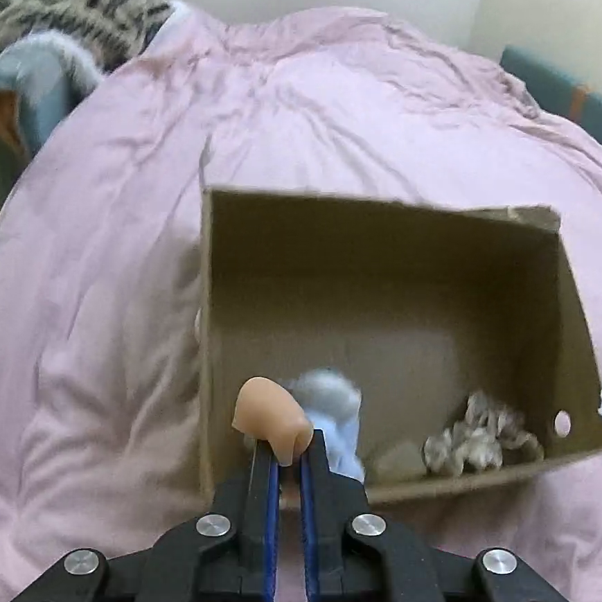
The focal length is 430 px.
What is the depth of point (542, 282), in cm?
32.1
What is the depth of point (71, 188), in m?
0.406
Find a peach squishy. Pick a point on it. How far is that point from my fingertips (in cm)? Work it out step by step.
Where the fingertips would meet: pixel (287, 439), depth ~ 13.1 cm
Peach squishy: pixel (267, 415), depth ~ 11.4 cm
Ahead = object depth - fingertip depth = 11.4 - 13.1 = -1.7 cm
Right of the fingertips ~ -0.5 cm
Down from the fingertips ~ -1.1 cm
Distance = sqrt(ahead**2 + right**2 + down**2) = sqrt((-1.7)**2 + (-0.5)**2 + (-1.1)**2) = 2.1 cm
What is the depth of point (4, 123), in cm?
37.0
